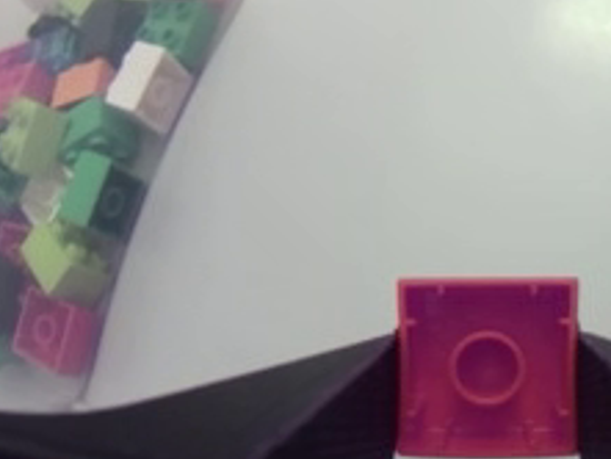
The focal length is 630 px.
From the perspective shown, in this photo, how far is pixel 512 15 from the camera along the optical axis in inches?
9.52

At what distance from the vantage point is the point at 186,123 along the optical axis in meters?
0.295

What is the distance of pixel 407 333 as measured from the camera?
11.0 centimetres

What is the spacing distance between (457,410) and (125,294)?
210mm

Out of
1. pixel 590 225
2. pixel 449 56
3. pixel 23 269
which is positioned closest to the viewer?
pixel 590 225

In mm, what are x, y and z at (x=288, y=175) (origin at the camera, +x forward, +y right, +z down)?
(263, -7, -22)

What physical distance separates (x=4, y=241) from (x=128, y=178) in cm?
7.4

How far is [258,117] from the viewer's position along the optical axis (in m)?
0.278

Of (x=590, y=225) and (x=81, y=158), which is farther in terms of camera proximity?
(x=81, y=158)

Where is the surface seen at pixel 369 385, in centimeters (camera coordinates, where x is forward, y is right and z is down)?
(9.2, 0.9, 2.3)

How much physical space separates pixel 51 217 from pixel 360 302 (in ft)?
0.415

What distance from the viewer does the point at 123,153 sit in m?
0.267

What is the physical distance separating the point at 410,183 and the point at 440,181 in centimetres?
1.2

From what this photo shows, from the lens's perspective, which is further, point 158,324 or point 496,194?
point 158,324

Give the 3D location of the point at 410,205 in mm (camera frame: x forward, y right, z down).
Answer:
(238, 40, -9)

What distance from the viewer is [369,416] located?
0.091m

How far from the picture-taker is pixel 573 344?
0.099 m

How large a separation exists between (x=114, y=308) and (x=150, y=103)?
9.3cm

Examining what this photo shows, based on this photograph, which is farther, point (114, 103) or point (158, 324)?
point (158, 324)

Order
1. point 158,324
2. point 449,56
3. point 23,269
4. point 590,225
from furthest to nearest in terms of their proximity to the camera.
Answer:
1. point 158,324
2. point 449,56
3. point 23,269
4. point 590,225

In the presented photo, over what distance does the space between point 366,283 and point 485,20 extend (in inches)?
4.75

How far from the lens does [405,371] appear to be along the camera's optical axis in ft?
0.358

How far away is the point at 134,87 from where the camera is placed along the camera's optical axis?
0.847ft
